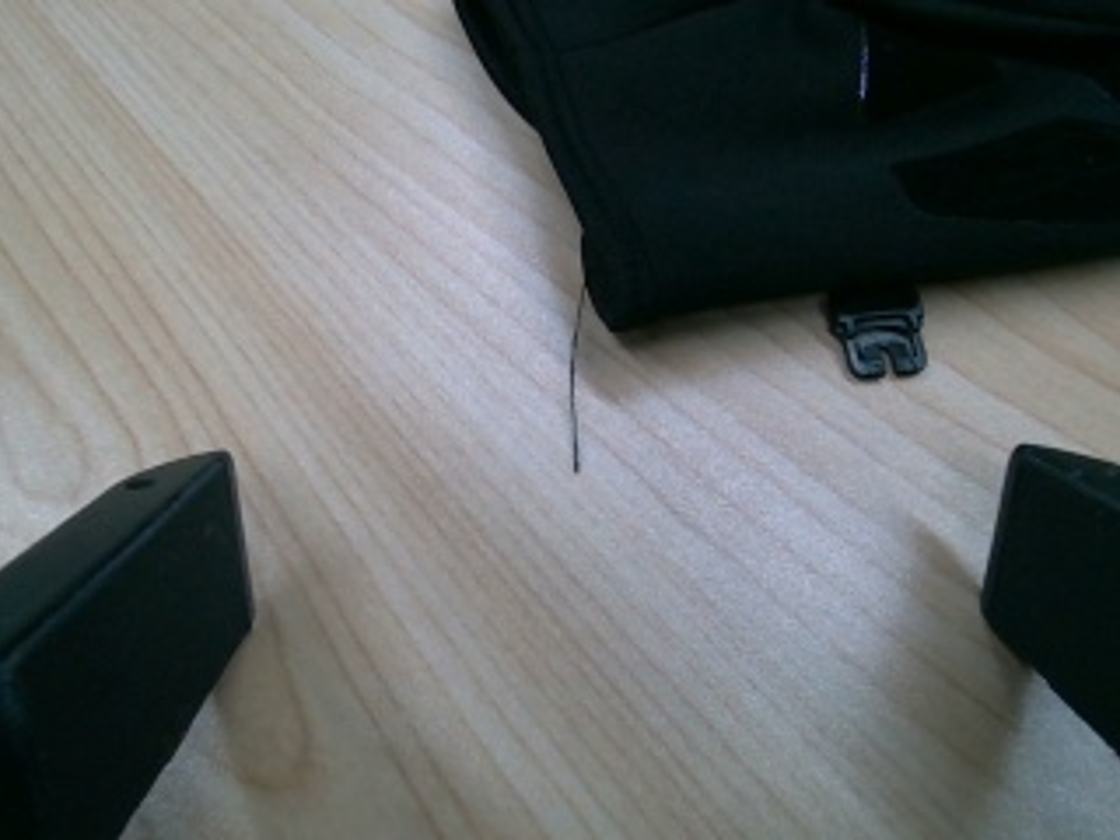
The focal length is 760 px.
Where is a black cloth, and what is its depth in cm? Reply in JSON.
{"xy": [806, 145], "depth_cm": 11.9}
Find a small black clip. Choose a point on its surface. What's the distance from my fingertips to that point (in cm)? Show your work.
Where the fingertips would meet: at (605, 464), depth: about 11.2 cm
Small black clip: at (873, 316), depth: about 11.5 cm
Ahead = object depth - fingertip depth = 11.5 - 11.2 = 0.3 cm
Right of the fingertips: about 4.1 cm
Down from the fingertips: about -2.2 cm
Distance = sqrt(ahead^2 + right^2 + down^2) = sqrt(0.3^2 + 4.1^2 + (-2.2)^2) = 4.7 cm
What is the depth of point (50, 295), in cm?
11.9
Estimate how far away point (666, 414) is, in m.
0.11
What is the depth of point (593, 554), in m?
0.10
